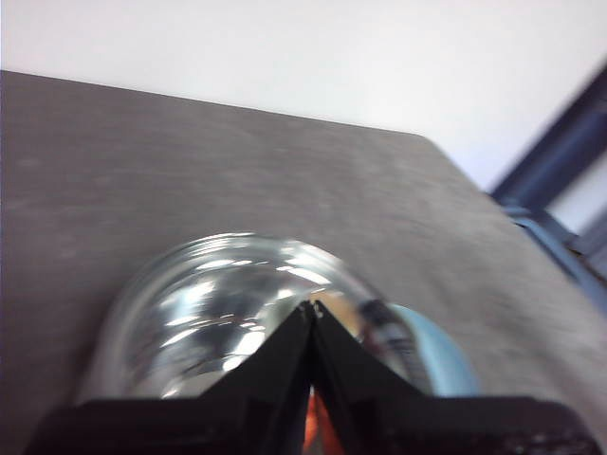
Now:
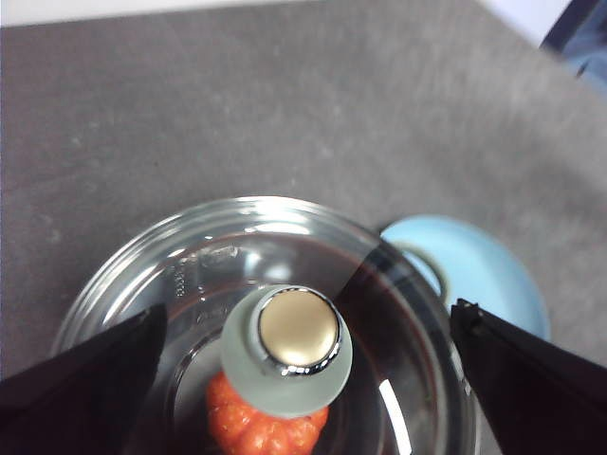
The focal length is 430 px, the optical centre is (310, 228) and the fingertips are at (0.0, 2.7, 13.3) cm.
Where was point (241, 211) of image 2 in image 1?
[277, 250]
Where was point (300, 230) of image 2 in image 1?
[318, 279]
